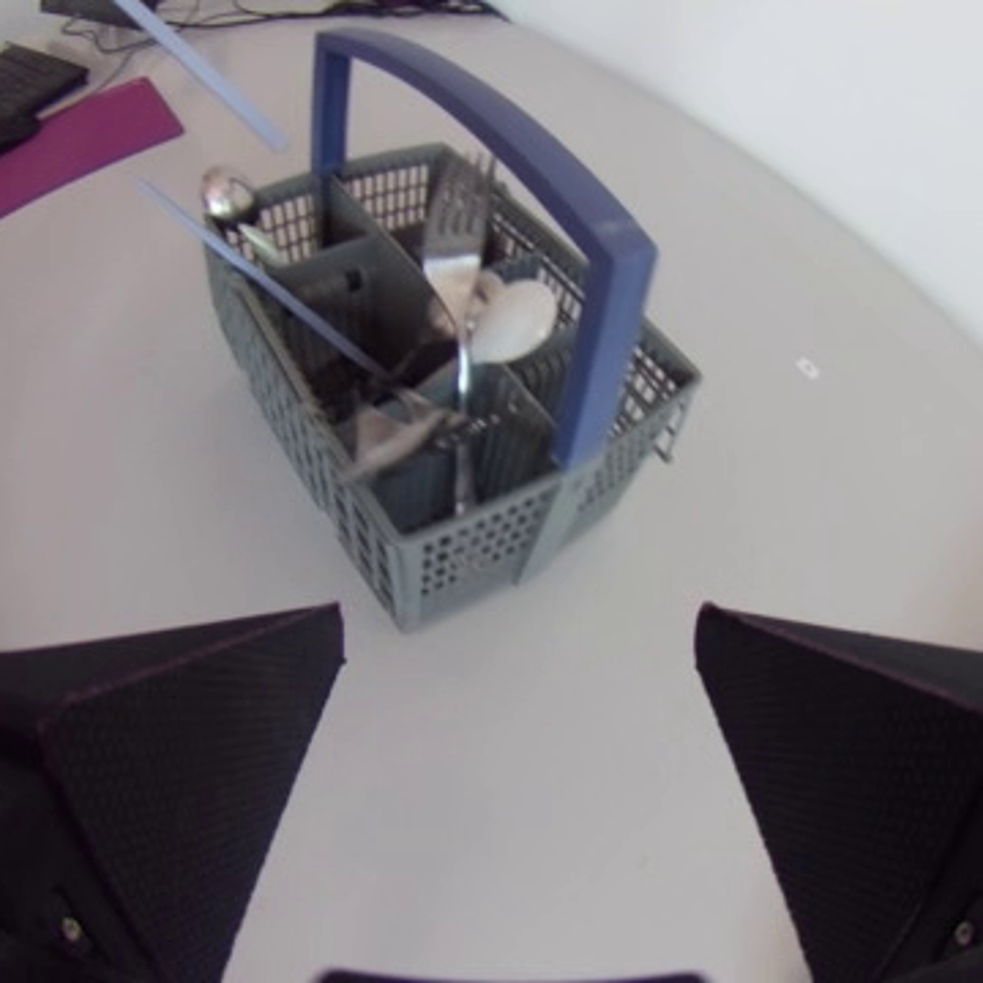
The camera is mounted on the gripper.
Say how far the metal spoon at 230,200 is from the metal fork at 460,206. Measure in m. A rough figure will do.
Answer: About 0.14 m
